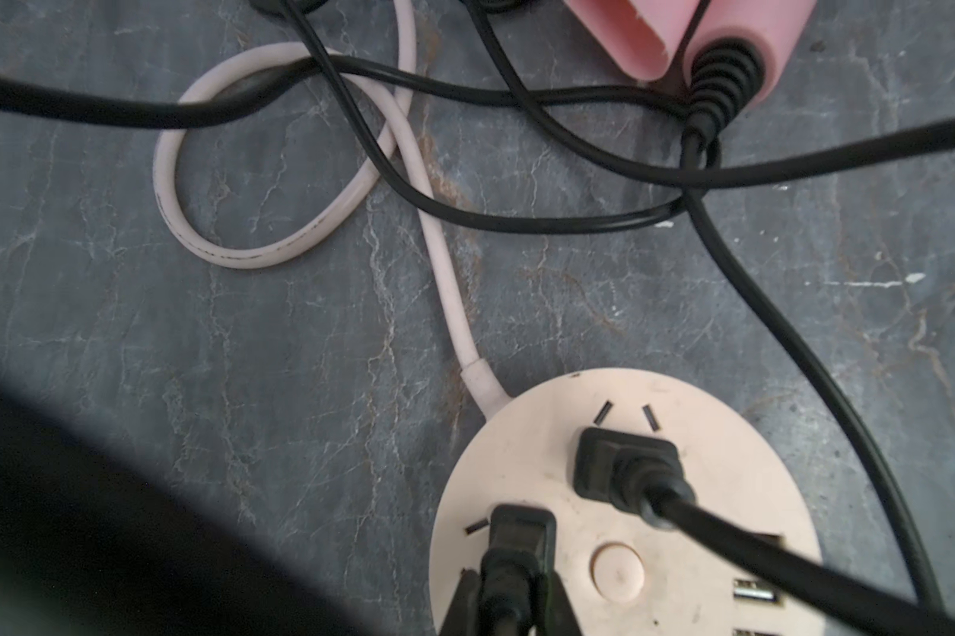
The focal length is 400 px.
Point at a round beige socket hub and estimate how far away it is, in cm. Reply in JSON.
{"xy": [695, 635], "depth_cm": 10.8}
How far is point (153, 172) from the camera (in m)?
0.169
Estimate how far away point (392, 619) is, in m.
0.143
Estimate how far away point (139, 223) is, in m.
0.174
